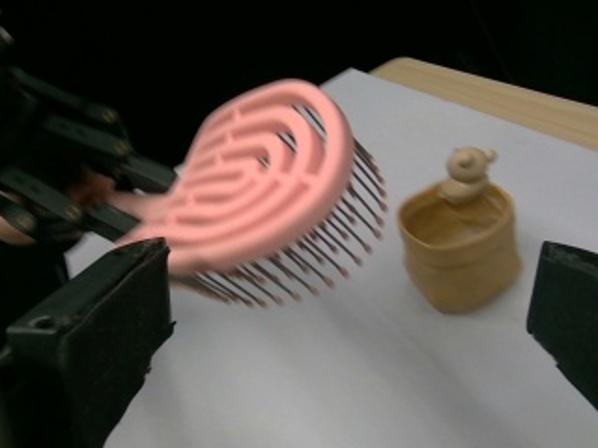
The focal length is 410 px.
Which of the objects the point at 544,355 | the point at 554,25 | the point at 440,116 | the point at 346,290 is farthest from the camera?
the point at 554,25

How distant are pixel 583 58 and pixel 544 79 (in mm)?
129

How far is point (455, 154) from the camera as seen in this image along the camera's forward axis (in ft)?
0.917

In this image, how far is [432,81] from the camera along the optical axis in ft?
1.973

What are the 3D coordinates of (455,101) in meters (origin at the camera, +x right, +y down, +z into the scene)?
(0.213, -0.167, 0.548)

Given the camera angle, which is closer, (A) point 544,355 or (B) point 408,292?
(A) point 544,355

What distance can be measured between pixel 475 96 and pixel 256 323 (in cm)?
42.2

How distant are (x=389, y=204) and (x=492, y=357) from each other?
18.2 centimetres

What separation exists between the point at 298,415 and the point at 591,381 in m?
0.245

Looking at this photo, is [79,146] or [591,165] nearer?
[79,146]

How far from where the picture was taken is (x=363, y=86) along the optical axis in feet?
1.991

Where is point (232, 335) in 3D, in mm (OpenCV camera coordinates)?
(-58, 97, 356)

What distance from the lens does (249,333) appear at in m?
0.351

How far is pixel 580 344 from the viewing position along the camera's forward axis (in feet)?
0.248

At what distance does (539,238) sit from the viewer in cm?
32.9

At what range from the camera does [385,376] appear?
0.288 meters

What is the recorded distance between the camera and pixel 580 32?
1181 mm
